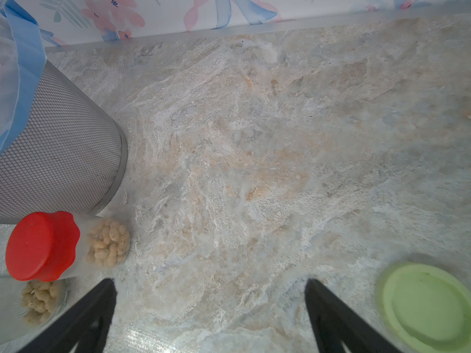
Which side of the gripper, left or right, faces away from the jar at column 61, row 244 in the camera image?
[a] right
[b] left
-> [a] right
Compared with the spot now at the image centre, does the jar slip out of the picture earlier or later when the camera turns left?
[a] later
[b] earlier
-> [a] later
If paint floods the photo upward from the bottom, does the jar stay clear of it longer than the green lid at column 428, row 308?
[a] no
[b] yes
-> [b] yes
Shifting the gripper to the camera's right: is that moving closer to the green lid?
[a] yes
[b] no
-> [a] yes
After mirroring the image left-to-right, on which side of the gripper, right or left, would the green lid sit?
[a] left
[b] right
-> [a] left
